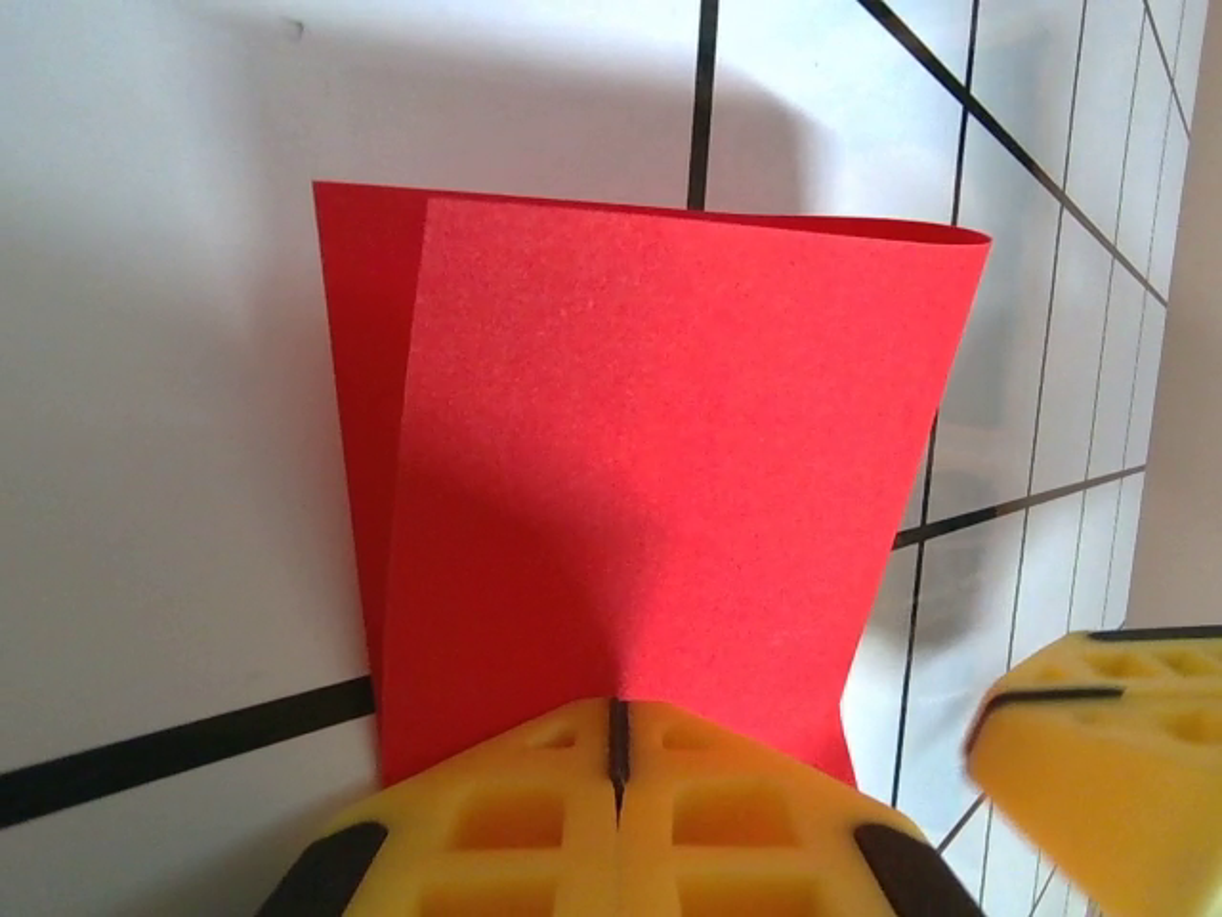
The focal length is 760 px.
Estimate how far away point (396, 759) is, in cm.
7.1
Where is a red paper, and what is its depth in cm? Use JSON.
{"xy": [634, 425], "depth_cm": 7.8}
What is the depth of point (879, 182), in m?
0.12
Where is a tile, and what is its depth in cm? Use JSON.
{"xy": [986, 419], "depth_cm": 18.2}
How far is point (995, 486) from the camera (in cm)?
19.6
